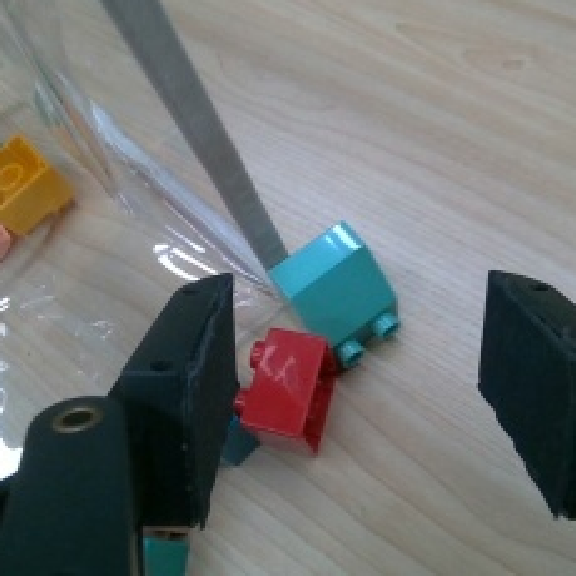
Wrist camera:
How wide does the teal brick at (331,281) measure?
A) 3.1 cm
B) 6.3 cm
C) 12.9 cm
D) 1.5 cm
A) 3.1 cm

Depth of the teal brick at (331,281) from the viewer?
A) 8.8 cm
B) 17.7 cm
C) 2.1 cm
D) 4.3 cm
B) 17.7 cm

